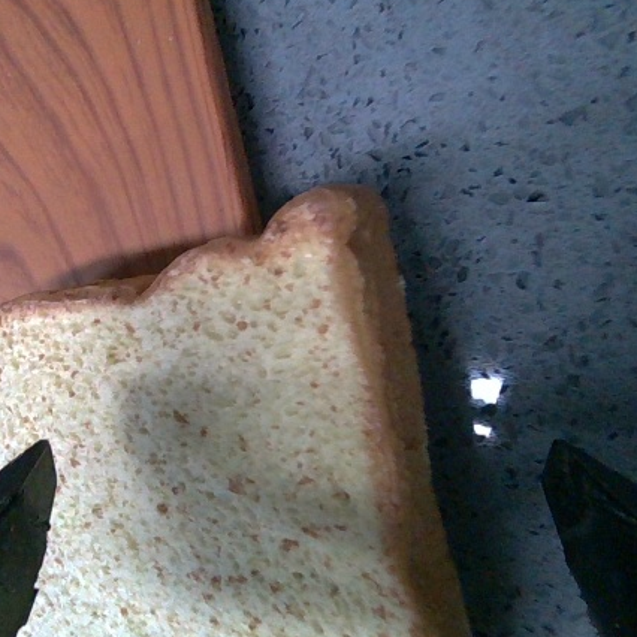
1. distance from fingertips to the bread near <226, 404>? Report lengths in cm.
1.3 centimeters
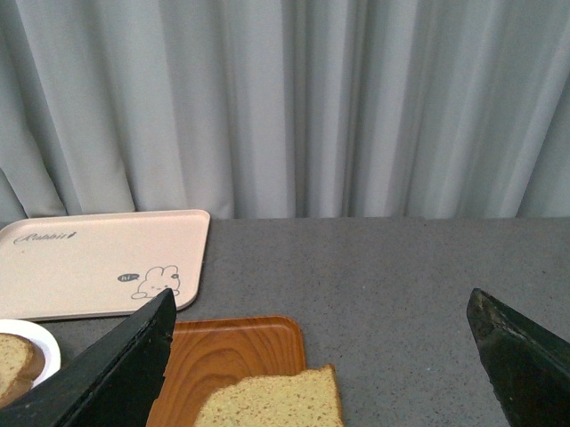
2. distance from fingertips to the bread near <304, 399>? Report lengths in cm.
29.0 centimeters
